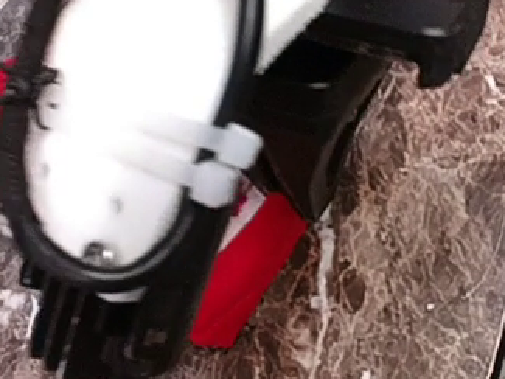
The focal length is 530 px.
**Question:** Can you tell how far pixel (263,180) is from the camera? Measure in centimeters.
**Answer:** 17.0 centimeters

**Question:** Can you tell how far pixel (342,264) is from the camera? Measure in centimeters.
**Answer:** 19.2 centimeters

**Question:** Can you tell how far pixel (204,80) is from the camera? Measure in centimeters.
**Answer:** 8.4 centimeters

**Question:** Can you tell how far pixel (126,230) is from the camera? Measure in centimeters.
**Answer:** 8.5 centimeters

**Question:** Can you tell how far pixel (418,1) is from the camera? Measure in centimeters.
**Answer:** 9.3 centimeters

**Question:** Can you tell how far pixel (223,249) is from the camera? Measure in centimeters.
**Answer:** 17.3 centimeters

